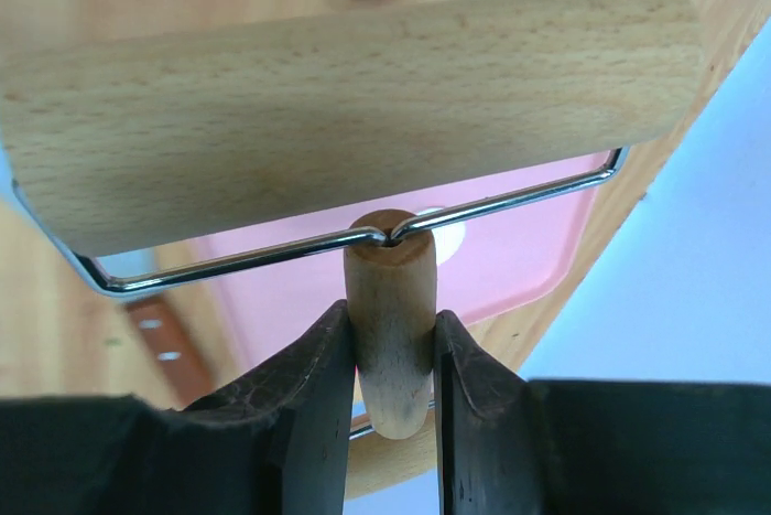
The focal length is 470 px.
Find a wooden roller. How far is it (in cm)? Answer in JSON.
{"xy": [186, 136], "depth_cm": 7.4}
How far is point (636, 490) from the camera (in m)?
0.028
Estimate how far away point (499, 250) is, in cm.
40.3
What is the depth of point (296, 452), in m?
0.066
